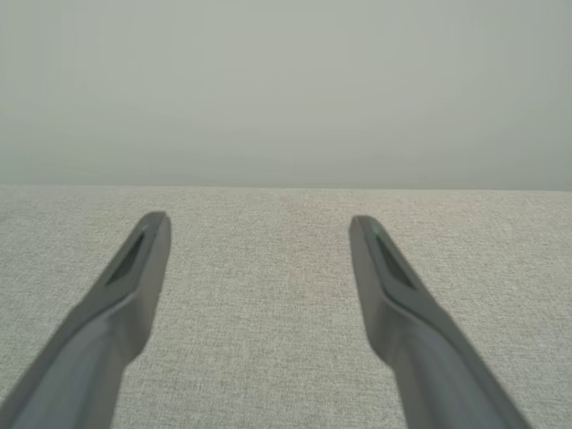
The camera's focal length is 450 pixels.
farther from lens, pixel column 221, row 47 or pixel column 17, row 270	Pixel column 221, row 47.
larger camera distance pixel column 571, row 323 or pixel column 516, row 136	Pixel column 516, row 136.
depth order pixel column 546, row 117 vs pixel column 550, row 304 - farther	Pixel column 546, row 117.
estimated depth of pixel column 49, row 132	65.2 centimeters.
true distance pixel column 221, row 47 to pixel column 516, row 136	40.0 centimeters.
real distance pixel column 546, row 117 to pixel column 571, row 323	37.1 centimeters.
